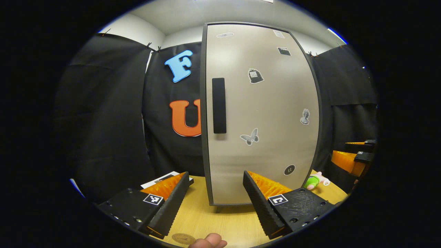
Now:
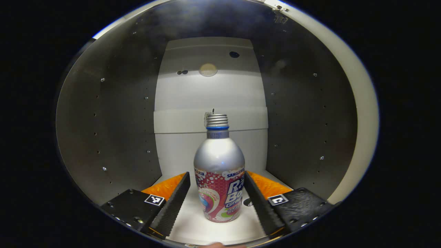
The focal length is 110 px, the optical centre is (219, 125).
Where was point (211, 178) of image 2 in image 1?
moved
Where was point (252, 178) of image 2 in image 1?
on the gripper
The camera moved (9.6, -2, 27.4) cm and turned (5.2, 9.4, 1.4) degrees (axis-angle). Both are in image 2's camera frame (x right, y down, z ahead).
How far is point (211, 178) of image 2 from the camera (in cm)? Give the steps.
In image 1: it moved, so can't triangulate
Estimated depth ≈ 10.3 cm
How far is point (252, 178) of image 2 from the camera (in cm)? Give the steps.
In image 1: it moves with the camera, so can't triangulate
Estimated depth ≈ 11.7 cm
